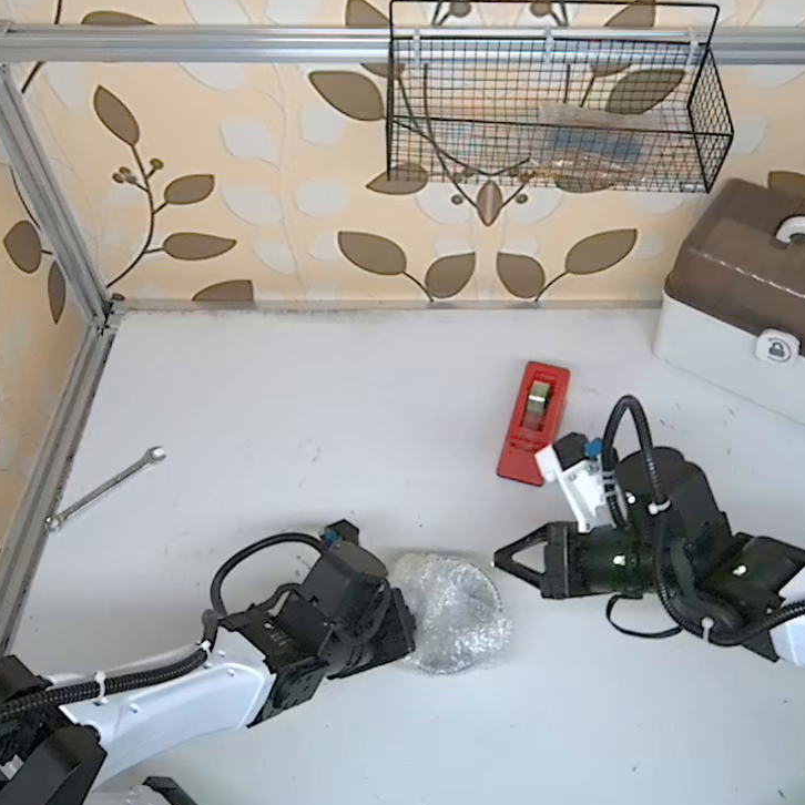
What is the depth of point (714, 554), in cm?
64.2
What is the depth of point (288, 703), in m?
0.65
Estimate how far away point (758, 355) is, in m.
1.01
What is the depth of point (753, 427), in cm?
108.5
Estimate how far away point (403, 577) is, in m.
0.87
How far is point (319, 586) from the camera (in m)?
0.69
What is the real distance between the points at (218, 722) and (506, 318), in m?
0.77
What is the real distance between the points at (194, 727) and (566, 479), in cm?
37.0
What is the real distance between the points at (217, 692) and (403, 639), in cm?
24.6
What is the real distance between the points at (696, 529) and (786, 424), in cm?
53.0
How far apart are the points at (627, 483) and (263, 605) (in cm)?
32.5
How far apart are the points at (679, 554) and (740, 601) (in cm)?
5.7
